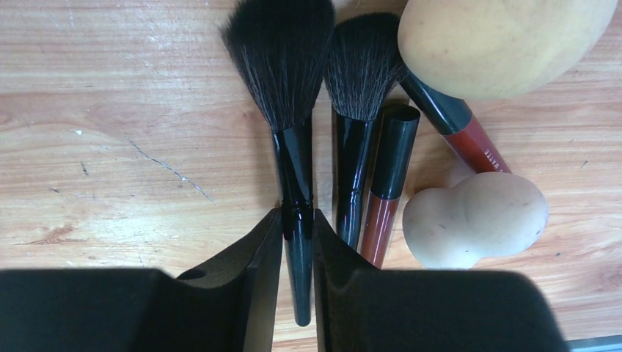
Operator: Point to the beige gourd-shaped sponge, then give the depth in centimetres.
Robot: column 477, row 221, 11.6 cm
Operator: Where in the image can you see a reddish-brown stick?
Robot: column 386, row 191
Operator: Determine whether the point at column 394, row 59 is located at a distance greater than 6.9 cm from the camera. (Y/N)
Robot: Y
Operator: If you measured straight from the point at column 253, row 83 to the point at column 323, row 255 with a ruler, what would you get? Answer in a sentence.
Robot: The distance is about 5.7 cm.
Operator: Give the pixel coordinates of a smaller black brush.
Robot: column 354, row 117
